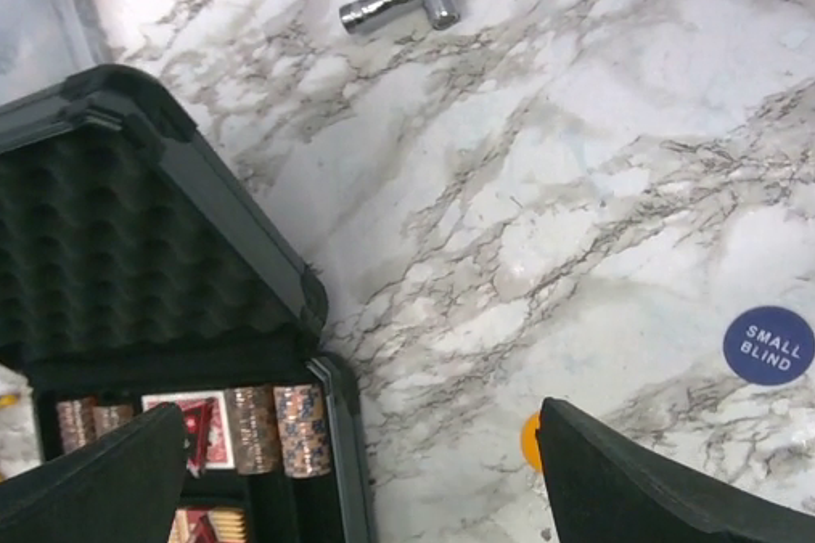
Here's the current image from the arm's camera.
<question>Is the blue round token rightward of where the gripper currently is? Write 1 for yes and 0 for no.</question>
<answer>1</answer>
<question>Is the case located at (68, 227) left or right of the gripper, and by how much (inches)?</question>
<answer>7.6 inches to the left</answer>
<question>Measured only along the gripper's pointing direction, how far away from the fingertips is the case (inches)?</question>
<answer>about 9.0 inches</answer>
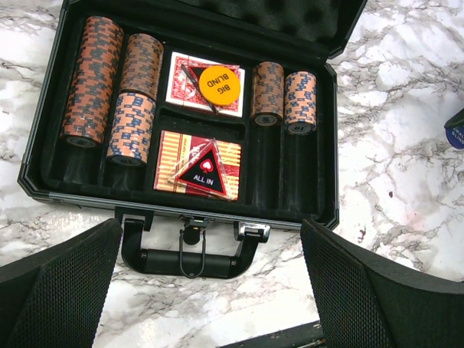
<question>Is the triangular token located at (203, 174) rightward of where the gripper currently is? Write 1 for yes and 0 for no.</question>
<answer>0</answer>
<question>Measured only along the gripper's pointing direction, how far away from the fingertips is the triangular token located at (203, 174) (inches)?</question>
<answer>about 5.2 inches</answer>
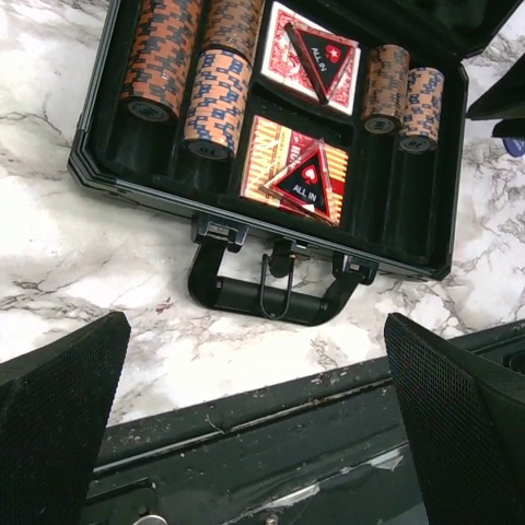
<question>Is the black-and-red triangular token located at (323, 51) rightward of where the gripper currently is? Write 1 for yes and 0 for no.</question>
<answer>1</answer>
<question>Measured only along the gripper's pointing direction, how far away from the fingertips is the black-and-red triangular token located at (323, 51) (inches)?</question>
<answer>about 11.1 inches</answer>
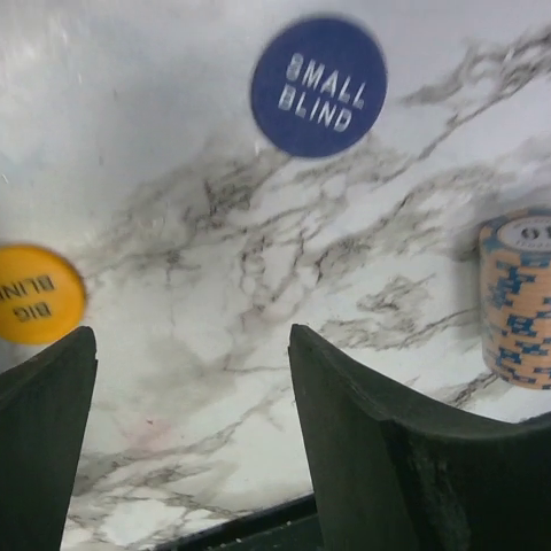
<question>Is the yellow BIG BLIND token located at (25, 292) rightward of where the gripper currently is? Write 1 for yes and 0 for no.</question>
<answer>0</answer>
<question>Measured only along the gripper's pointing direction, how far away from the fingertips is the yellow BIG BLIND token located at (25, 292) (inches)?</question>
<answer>about 1.5 inches</answer>
